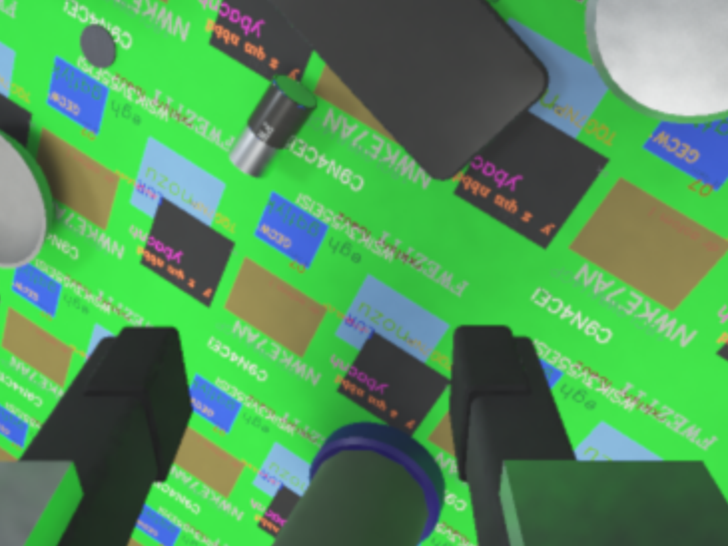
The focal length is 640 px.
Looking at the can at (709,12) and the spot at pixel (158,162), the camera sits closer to the can at (709,12).
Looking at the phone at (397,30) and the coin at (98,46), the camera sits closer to the phone.
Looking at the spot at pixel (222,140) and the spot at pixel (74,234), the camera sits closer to the spot at pixel (222,140).
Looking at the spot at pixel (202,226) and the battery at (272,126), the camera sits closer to the battery at (272,126).
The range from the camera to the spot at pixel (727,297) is 12.0 inches.
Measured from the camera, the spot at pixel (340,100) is 13.2 inches away.
